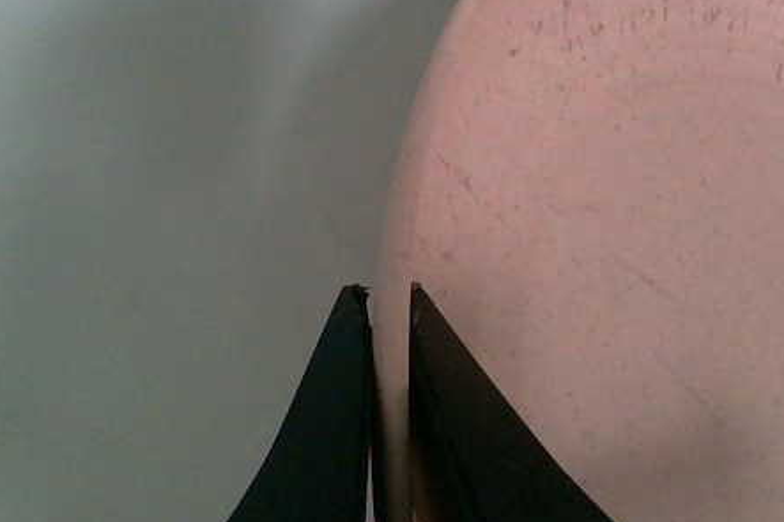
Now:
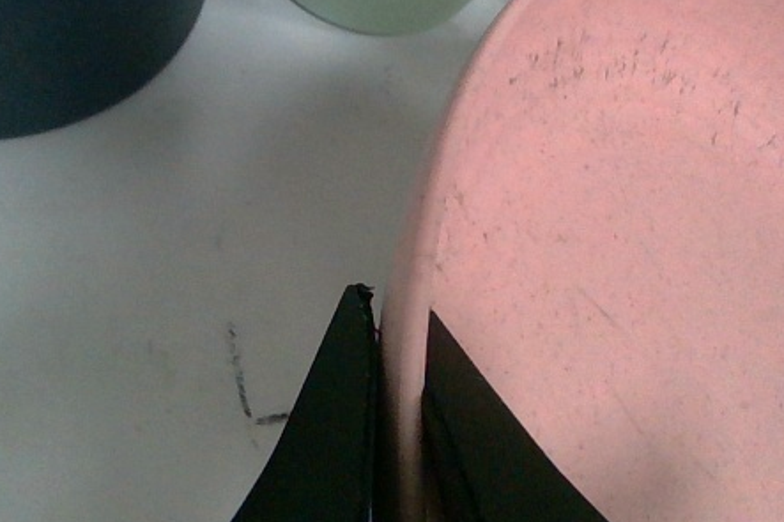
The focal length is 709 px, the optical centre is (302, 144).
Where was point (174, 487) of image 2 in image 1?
out of view
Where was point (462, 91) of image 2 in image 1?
moved
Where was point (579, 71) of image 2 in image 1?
moved
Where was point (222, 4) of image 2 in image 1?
out of view
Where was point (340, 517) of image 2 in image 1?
on the gripper
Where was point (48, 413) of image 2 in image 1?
out of view
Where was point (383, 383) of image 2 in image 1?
on the gripper
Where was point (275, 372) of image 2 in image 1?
out of view
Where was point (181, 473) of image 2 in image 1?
out of view
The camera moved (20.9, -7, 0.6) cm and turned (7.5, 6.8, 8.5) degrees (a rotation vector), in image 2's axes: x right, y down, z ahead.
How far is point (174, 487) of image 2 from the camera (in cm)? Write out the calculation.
Same point in image 1: out of view, so can't triangulate
Depth by eye ≈ 18.8 cm
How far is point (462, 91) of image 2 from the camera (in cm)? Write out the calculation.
Same point in image 1: it moved, so can't triangulate
Depth by eye ≈ 9.5 cm
